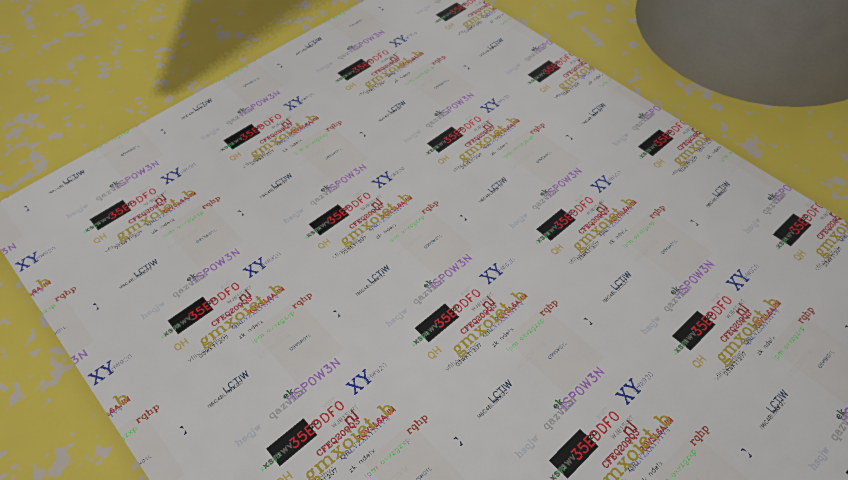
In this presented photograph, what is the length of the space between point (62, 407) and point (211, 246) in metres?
0.064

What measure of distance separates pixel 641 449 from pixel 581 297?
0.157ft

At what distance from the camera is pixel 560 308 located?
8.01 inches

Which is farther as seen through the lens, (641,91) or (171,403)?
(641,91)

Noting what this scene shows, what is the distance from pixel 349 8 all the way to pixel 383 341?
0.546 feet

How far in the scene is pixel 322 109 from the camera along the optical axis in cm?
25.7

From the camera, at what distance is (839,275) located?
0.207m

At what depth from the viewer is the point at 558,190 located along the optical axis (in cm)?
23.0

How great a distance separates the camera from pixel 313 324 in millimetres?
203

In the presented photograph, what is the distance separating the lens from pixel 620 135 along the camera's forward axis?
0.244m

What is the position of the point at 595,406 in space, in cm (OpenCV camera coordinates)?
(4.7, 4.6, 18.5)

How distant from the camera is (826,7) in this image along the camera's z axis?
0.219 m

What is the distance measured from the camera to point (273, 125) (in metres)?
0.253

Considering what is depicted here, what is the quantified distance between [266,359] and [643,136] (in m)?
0.153

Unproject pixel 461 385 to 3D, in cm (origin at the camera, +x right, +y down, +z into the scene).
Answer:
(1.1, 4.1, 19.0)

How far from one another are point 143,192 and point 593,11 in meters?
0.198

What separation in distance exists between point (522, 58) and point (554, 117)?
35mm

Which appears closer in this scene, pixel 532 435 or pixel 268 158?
pixel 532 435

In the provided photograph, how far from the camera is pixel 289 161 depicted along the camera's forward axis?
242mm

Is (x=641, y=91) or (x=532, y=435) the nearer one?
(x=532, y=435)

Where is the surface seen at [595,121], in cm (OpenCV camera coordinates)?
(6.4, -4.4, 24.9)
